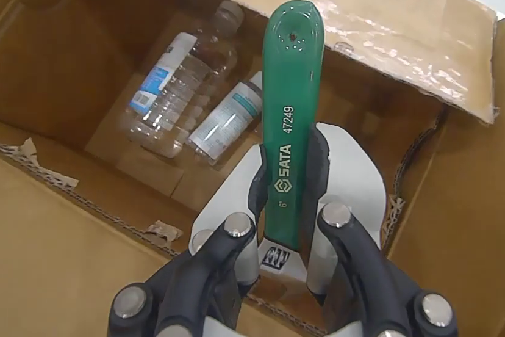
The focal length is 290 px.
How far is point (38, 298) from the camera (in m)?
0.128
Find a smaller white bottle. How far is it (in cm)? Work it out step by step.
Position in the image: (227, 117)
Edges: (219, 102), (246, 128)
Size in pixels = sqrt((246 - 219)^2 + (128 - 102)^2) = 37 px
Actual size ≈ 3.8 cm
Distance = focal length * actual size / size in pixels = 290 * 3.8 / 37 = 29.8 cm
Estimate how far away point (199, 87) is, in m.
0.297
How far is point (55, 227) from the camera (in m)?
0.144
